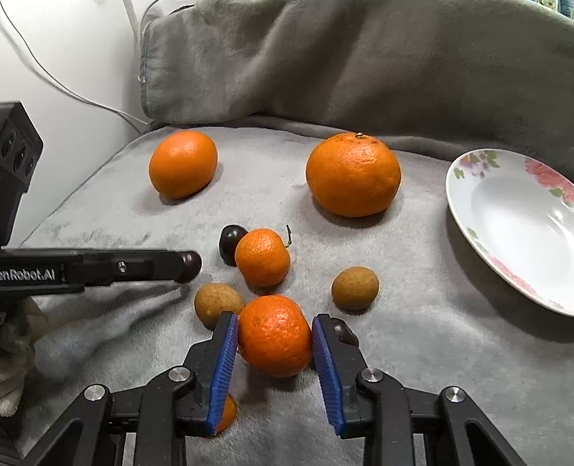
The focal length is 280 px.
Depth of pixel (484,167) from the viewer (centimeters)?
20.4 cm

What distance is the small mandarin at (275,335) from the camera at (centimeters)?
10.9 cm

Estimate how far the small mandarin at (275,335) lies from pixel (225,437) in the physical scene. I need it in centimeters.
6.4 cm

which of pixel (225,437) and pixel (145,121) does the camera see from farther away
Pixel (145,121)

